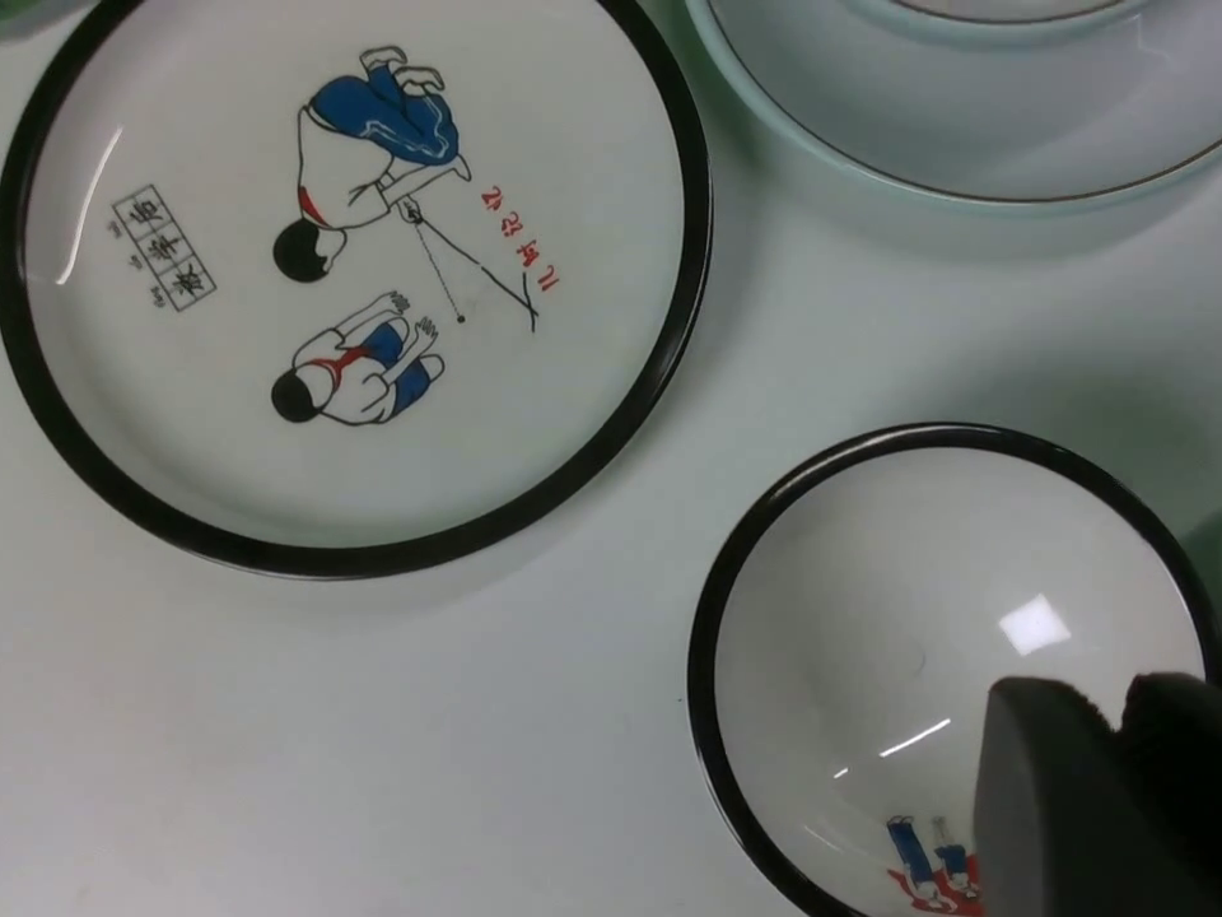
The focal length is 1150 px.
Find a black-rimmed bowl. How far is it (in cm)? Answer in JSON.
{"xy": [910, 575], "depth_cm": 28.3}
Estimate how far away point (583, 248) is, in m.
0.31
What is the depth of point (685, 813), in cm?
29.1
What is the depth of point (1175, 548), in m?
0.25
